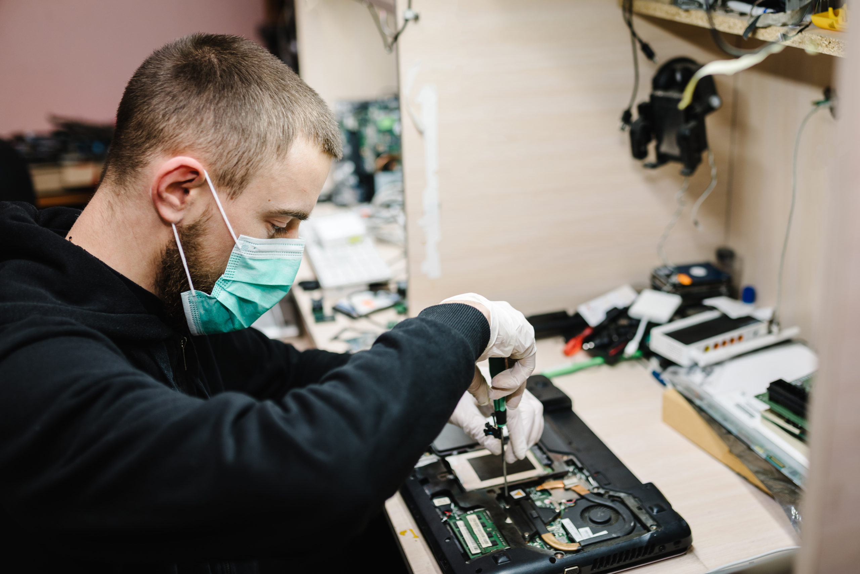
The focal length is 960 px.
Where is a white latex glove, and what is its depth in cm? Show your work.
Location: (507, 345)
Edges: (486, 297), (518, 403)
Size in pixels = √((518 − 486)² + (403 − 297)²) = 111 px
Real size ≈ 9.5 cm
Depth = focal length × real size / size in pixels = 960 × 9.5 / 111 = 82.2 cm
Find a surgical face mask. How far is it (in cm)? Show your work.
Location: (242, 281)
Edges: (190, 329), (303, 240)
Size in pixels = √((303 − 190)² + (329 − 240)²) = 144 px
Real size ≈ 12.9 cm
Depth = focal length × real size / size in pixels = 960 × 12.9 / 144 = 86.0 cm
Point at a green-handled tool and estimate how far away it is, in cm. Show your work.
Location: (500, 411)
Edges: (498, 357), (505, 494)
Size in pixels = √((505 − 498)² + (494 − 357)²) = 137 px
Real size ≈ 12.4 cm
Depth = focal length × real size / size in pixels = 960 × 12.4 / 137 = 86.9 cm
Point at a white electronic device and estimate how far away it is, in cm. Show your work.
Location: (712, 339)
Edges: (648, 344), (798, 332)
Size in pixels = √((798 − 648)² + (344 − 332)²) = 150 px
Real size ≈ 17.4 cm
Depth = focal length × real size / size in pixels = 960 × 17.4 / 150 = 111.4 cm
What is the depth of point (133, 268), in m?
0.810
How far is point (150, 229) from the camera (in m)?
0.803
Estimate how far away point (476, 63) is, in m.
1.139
